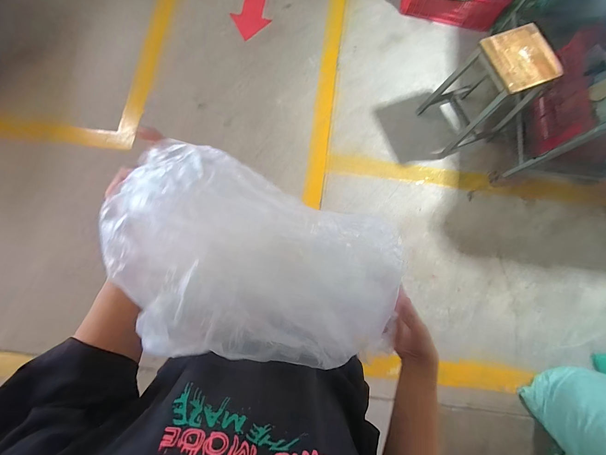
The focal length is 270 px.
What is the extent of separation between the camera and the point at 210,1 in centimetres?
177.6

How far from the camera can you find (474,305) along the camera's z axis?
1407mm

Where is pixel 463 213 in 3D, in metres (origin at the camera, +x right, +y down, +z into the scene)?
(0.900, -0.079, 1.489)

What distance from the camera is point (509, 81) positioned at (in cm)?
106.4

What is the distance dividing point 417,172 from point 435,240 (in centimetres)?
41.0

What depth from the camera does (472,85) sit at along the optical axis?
149.4cm

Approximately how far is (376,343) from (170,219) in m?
0.33

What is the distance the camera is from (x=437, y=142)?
1.57 metres

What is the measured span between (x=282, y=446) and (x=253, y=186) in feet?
0.78

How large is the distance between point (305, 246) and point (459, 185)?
5.121 ft

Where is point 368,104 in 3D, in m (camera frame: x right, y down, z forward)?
(0.393, -0.739, 1.600)

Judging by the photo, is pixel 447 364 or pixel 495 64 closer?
pixel 495 64

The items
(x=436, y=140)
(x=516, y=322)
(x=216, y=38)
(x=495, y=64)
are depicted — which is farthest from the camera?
(x=216, y=38)

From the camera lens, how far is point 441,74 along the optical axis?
1751 millimetres

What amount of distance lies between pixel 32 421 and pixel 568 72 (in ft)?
7.83

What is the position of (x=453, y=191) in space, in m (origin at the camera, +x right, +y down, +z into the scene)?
(0.855, -0.204, 1.515)

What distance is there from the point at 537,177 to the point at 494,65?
0.67m

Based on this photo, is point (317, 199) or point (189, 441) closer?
point (189, 441)

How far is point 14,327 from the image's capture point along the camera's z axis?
4.634 feet

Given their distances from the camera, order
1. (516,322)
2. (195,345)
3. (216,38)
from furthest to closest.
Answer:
(216,38) → (516,322) → (195,345)

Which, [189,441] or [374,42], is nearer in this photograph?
[189,441]

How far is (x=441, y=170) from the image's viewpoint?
1.57 metres

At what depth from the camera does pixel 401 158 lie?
1603 mm
